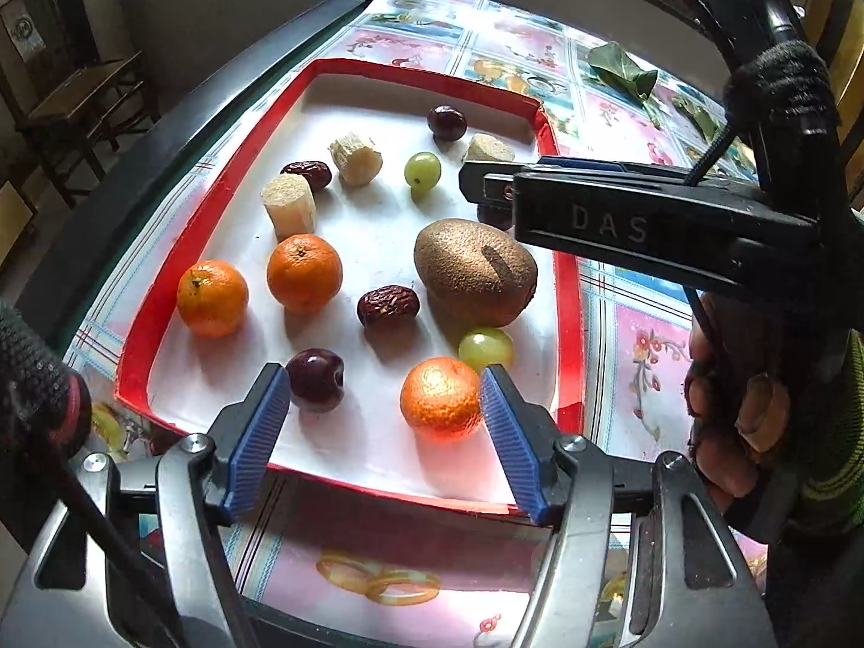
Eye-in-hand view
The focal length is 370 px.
Operator: Find the true width of the brown kiwi. Answer in a sentence.
Robot: It measures about 62 mm.
Operator: For this image, determine the depth of the brown kiwi. Answer in a sentence.
Robot: Its depth is about 158 mm.
